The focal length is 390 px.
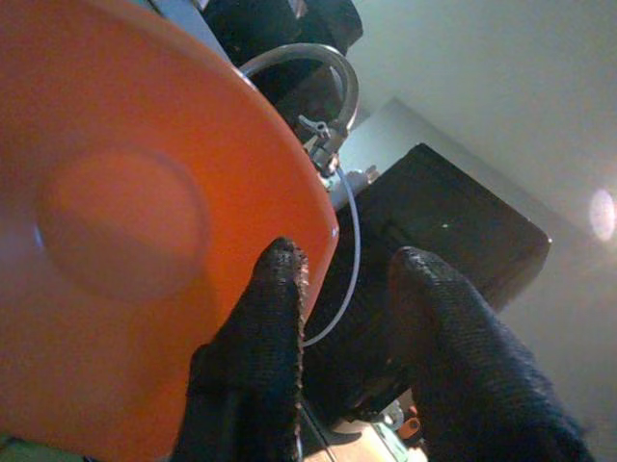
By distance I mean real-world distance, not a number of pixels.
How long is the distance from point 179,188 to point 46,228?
0.208 ft

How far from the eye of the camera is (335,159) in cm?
41.7

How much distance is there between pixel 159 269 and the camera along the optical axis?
199mm

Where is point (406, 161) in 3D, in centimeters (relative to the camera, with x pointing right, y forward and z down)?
(17.0, 69.1, -12.8)

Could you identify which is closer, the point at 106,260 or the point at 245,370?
the point at 245,370

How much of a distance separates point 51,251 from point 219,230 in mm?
79

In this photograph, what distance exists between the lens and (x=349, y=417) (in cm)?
55.2

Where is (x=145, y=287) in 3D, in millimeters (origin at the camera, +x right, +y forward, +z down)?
(-84, 197, 28)

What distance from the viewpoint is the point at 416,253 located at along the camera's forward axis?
93 millimetres

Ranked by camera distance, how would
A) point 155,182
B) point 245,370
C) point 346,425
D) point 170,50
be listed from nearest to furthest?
point 245,370 → point 170,50 → point 155,182 → point 346,425

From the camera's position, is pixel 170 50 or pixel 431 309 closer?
pixel 431 309

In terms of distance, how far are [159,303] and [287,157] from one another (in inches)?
3.86

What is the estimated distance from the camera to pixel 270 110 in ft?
0.560

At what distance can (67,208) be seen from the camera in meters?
0.183

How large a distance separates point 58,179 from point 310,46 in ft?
1.236

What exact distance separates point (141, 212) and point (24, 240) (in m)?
0.051

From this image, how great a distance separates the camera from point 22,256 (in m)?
0.177

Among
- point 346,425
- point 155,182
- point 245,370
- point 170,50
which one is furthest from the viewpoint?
point 346,425

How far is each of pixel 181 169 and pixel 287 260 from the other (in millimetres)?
125

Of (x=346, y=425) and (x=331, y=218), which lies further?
(x=346, y=425)

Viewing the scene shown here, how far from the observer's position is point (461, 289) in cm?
7.4

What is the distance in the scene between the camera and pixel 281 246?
97 mm

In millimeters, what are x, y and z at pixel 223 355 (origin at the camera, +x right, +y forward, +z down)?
(-14, 62, 19)
